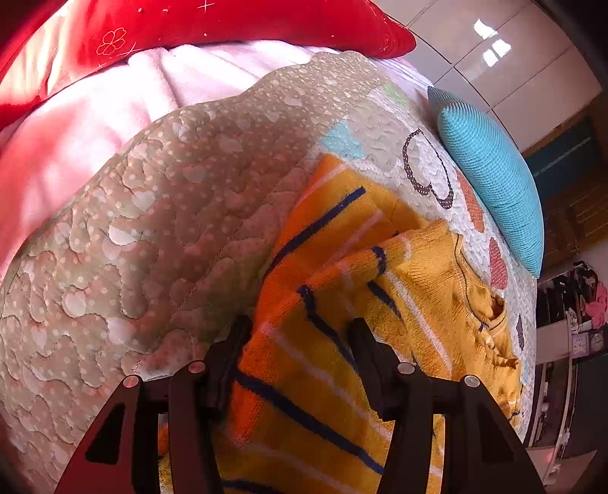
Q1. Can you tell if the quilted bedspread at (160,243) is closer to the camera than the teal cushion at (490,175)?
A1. Yes.

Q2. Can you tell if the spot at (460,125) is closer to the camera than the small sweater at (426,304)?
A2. No.

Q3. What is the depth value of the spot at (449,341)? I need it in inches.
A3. 4.8 in.

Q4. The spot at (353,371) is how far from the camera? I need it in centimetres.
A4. Approximately 9.7 cm.

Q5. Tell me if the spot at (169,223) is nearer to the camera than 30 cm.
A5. Yes.

